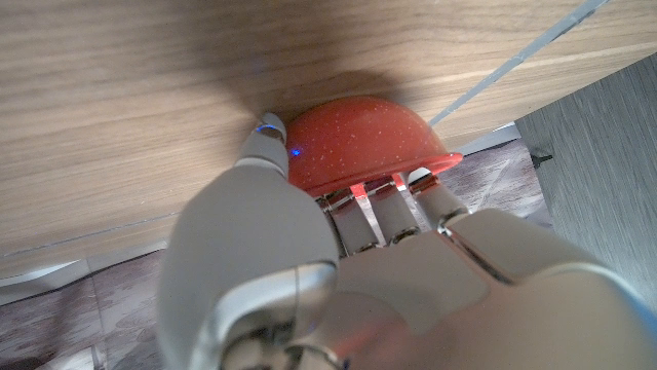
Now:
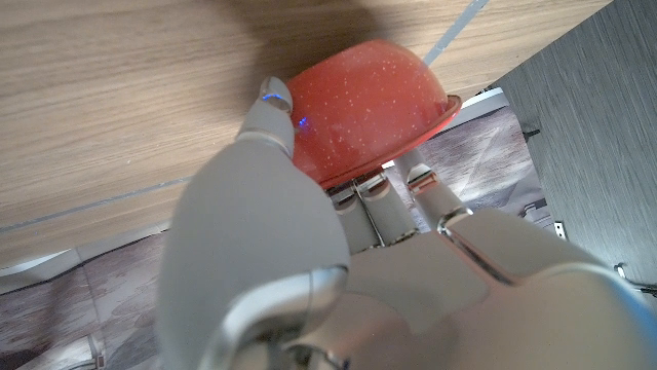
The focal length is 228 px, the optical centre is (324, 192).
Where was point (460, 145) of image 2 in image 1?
[469, 175]
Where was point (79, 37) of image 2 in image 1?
[107, 133]
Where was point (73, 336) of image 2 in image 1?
[77, 346]
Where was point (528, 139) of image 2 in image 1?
[539, 165]
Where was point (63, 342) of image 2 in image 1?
[67, 352]
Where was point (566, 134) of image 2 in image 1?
[580, 161]
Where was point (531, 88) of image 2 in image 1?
[544, 113]
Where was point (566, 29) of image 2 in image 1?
[580, 87]
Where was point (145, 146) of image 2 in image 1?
[159, 192]
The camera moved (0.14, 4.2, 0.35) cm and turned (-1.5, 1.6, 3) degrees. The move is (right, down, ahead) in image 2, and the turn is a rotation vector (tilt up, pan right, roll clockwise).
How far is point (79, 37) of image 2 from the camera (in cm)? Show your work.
Match in image 1: (107, 133)
Lens distortion: small, but non-square pixels can throw off triangulation
Estimated depth ≈ 10.7 cm
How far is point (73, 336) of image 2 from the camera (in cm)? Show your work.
Match in image 1: (77, 346)
Lens distortion: small, but non-square pixels can throw off triangulation
Estimated depth ≈ 49.8 cm
